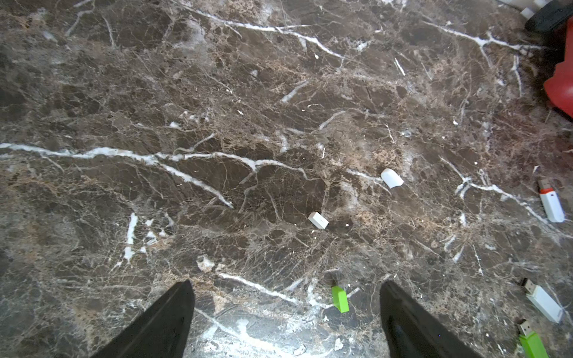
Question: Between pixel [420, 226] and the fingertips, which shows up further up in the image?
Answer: Pixel [420, 226] is further up in the image.

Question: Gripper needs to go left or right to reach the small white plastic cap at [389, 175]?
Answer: Right, that's it.

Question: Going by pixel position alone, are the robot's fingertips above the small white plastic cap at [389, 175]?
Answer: No.

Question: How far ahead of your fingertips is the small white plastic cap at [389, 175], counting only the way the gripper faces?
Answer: 14.1 cm from the fingertips.

